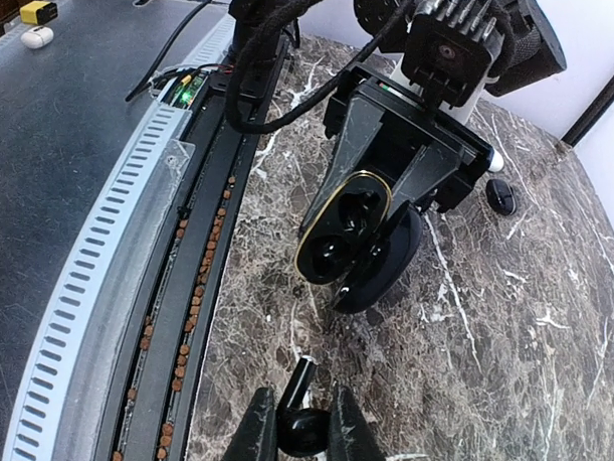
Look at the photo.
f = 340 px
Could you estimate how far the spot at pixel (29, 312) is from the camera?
Approximately 195 millimetres.
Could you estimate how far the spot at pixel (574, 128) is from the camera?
Approximately 665 millimetres.
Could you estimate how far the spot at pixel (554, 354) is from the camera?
Approximately 306 millimetres.
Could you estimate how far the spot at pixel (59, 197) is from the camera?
Approximately 252 millimetres.
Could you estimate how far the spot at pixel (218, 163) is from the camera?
Approximately 325 millimetres.
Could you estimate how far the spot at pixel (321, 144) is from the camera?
Approximately 380 millimetres.
